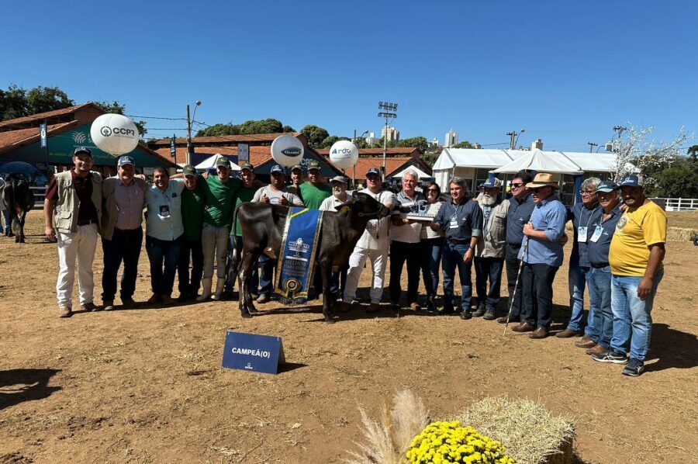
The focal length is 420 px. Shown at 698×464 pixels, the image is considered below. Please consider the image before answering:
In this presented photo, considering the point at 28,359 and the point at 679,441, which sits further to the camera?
the point at 28,359

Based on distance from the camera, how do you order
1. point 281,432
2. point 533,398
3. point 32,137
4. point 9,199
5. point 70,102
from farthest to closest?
point 70,102, point 32,137, point 9,199, point 533,398, point 281,432

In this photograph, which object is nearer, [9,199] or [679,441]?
[679,441]

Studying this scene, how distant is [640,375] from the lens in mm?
4527

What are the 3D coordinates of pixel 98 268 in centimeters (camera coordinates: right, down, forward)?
(-539, 78, 898)

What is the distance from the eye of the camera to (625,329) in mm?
4672

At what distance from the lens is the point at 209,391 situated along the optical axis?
3.84 metres

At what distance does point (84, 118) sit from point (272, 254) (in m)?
34.1

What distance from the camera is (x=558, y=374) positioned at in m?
4.51

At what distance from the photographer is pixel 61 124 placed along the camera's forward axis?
28.4m

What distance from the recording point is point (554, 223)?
530 centimetres

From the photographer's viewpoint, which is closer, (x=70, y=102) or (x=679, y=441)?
(x=679, y=441)

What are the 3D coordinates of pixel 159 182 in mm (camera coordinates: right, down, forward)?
(-2796, -726, 6145)

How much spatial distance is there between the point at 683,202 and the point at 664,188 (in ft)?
19.5

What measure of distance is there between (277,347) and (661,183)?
51315 mm

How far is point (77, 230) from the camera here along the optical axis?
18.4 feet

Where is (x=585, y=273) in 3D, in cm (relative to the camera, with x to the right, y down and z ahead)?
(315, 55, 554)

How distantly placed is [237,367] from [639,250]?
4.31m

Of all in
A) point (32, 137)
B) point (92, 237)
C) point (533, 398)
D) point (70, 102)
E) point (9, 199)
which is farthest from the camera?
point (70, 102)

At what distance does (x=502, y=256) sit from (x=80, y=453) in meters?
5.40

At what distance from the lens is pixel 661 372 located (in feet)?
15.1

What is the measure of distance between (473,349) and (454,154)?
3182 cm

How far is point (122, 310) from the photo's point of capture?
6125mm
